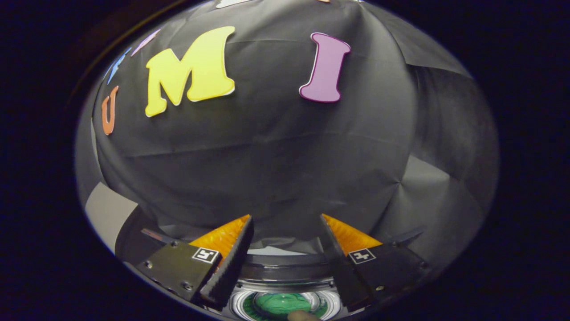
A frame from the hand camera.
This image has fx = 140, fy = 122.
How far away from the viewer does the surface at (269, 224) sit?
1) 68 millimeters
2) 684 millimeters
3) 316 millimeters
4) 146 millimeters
2
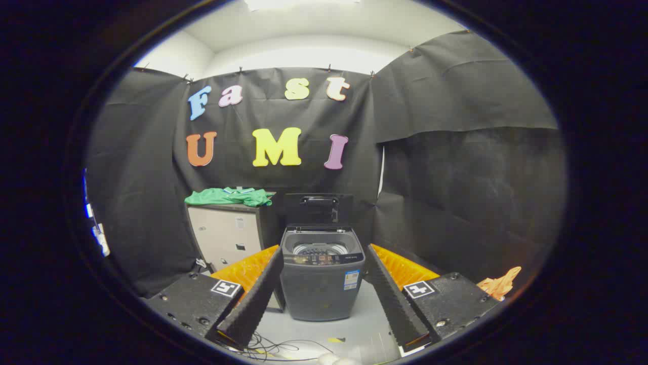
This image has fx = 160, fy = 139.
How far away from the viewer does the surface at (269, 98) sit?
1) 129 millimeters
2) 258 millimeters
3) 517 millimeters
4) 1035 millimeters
4
